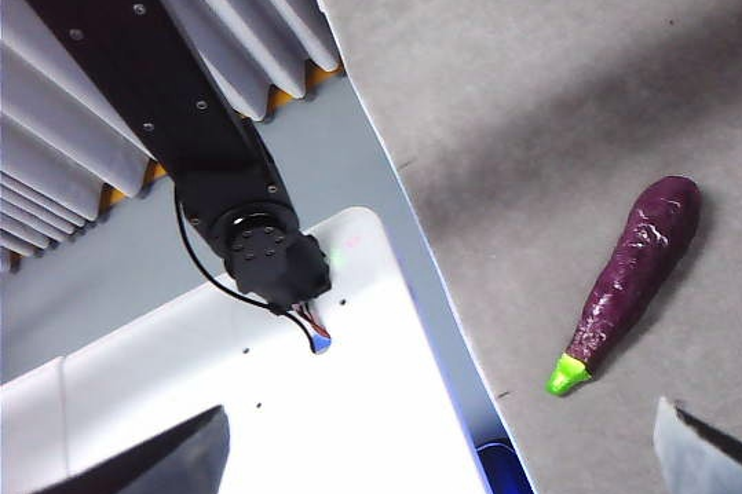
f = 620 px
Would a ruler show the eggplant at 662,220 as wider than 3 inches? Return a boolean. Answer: False
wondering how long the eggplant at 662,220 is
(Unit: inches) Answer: 5.9 inches.
